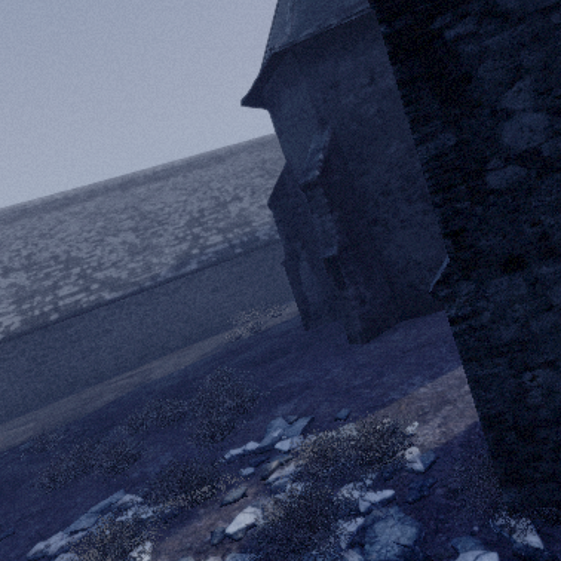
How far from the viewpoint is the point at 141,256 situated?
71.9ft

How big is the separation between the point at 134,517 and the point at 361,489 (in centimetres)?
303

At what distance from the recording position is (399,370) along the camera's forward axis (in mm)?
8822

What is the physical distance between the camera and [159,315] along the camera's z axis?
20814mm

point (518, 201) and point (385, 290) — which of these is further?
point (385, 290)

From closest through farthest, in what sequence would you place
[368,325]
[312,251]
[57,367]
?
[368,325] → [312,251] → [57,367]

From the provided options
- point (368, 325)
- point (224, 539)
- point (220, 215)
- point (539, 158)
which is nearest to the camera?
point (539, 158)

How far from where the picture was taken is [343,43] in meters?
10.9

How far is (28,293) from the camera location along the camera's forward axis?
2052cm

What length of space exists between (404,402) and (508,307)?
12.9 feet

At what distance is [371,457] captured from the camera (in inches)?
235

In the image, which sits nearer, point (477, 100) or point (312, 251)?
point (477, 100)

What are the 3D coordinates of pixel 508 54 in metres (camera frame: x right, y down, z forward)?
(1.78, -1.77, 3.46)

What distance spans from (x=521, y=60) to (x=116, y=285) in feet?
63.5

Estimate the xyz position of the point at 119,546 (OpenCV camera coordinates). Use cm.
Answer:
(-192, 317, 618)

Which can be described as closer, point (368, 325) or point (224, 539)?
point (224, 539)

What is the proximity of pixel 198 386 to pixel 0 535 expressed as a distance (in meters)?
5.39

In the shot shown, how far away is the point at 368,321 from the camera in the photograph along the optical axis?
37.2 ft

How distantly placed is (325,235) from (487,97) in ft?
25.5

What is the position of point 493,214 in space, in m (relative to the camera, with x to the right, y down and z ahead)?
(1.74, -0.55, 3.75)

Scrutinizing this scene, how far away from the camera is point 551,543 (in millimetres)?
3991

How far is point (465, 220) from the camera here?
3.83m

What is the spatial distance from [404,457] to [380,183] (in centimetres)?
715
